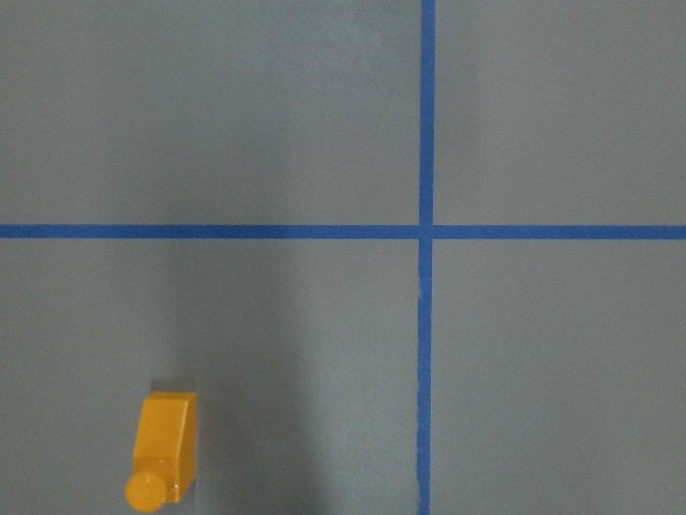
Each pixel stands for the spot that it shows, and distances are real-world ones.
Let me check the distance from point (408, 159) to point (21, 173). 27.7 cm
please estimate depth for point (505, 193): 35.4 cm
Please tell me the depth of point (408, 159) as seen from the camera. 35.3 cm
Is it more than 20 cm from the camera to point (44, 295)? yes
